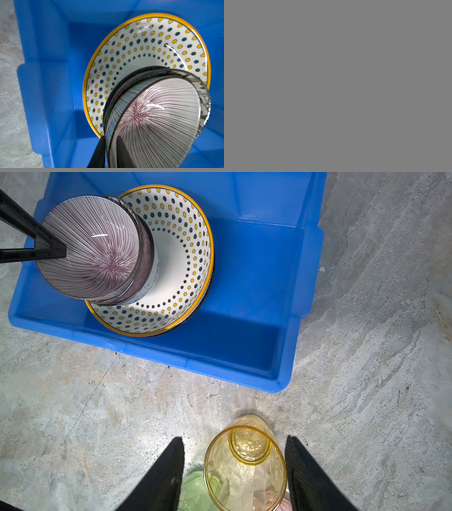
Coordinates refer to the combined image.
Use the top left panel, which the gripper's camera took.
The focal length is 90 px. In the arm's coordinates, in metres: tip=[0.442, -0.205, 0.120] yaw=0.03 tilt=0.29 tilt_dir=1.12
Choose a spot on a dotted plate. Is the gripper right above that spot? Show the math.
Dotted plate: at (138, 43)
Going straight down, the gripper lands at: (109, 141)
Offset right in the picture: about 0.053 m
Offset up in the picture: about 0.099 m
Picture right, in the arm's axes = (cos(yaw), sin(yaw)) = (cos(0.03), sin(0.03)) = (1.000, 0.030)
Picture up, in the arm's axes = (-sin(yaw), cos(yaw)) = (-0.030, 1.000)
Move = offset right * picture right + offset up * picture up = 0.053 * (1.000, 0.030) + 0.099 * (-0.030, 1.000) = (0.050, 0.101) m
Target = tip + move = (0.442, -0.205) + (0.050, 0.101) = (0.492, -0.104) m
Distance to move = sqrt(0.050^2 + 0.101^2) = 0.113 m
Lined up (within 0.02 m)? 0.113 >= 0.02, so no
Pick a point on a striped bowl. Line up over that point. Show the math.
Striped bowl: at (152, 116)
Going straight down, the gripper lands at: (109, 141)
Offset right in the picture: about 0.064 m
Offset up in the picture: about 0.004 m
Picture right, in the arm's axes = (cos(yaw), sin(yaw)) = (cos(0.03), sin(0.03)) = (1.000, 0.030)
Picture up, in the arm's axes = (-sin(yaw), cos(yaw)) = (-0.030, 1.000)
Move = offset right * picture right + offset up * picture up = 0.064 * (1.000, 0.030) + 0.004 * (-0.030, 1.000) = (0.064, 0.006) m
Target = tip + move = (0.442, -0.205) + (0.064, 0.006) = (0.506, -0.199) m
Distance to move = sqrt(0.064^2 + 0.006^2) = 0.064 m
Lined up to begin with (within 0.02 m)? 0.064 >= 0.02, so no
